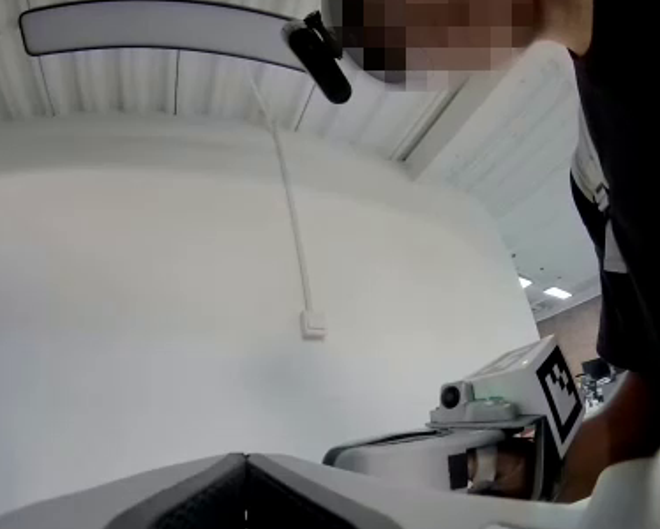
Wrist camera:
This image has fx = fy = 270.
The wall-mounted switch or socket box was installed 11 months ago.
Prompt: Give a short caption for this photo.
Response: Low view of a person beside camera gear

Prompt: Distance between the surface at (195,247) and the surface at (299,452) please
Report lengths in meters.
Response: about 0.860 m

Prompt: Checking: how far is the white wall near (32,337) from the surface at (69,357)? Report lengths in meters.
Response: about 0.167 m

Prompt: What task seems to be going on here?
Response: Someone seems to be handling or setting up a device with a camera and a marker, though the exact task isn't clear.

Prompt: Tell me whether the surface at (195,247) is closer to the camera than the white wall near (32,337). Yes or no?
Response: no

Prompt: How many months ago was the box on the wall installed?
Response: It was installed 11 months ago.

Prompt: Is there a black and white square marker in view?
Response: Yes, at the lower right.

